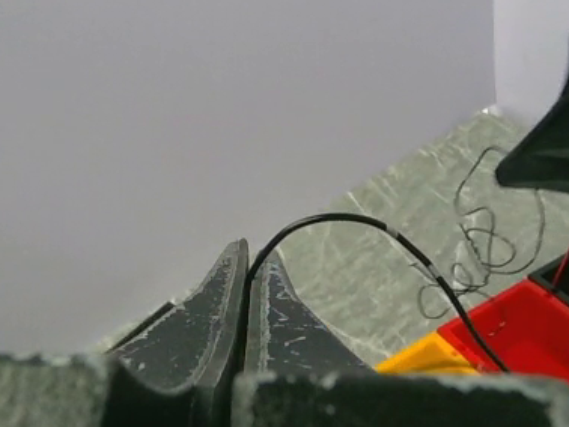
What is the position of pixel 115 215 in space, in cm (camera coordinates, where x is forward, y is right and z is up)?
(75.9, -21.9, -0.2)

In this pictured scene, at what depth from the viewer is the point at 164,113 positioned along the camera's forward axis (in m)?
0.743

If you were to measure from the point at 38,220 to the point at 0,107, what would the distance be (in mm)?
144

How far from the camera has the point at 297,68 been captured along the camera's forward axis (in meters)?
0.827

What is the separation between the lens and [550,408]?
0.110 ft

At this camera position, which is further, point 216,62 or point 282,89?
point 282,89

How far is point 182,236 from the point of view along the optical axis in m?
0.829

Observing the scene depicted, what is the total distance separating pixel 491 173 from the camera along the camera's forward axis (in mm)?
929

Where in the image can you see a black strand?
(327, 218)

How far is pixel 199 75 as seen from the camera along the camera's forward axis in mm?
749

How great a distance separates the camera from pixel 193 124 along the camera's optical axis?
771 millimetres

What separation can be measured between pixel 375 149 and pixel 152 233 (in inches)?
15.52

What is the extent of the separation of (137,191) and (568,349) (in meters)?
0.533

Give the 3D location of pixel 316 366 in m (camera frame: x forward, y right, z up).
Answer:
(0.078, 0.004, -0.020)

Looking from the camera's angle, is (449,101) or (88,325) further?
(449,101)

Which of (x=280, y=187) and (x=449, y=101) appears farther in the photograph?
(x=449, y=101)

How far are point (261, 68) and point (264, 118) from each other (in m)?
0.071

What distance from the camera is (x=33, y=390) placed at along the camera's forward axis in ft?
0.111
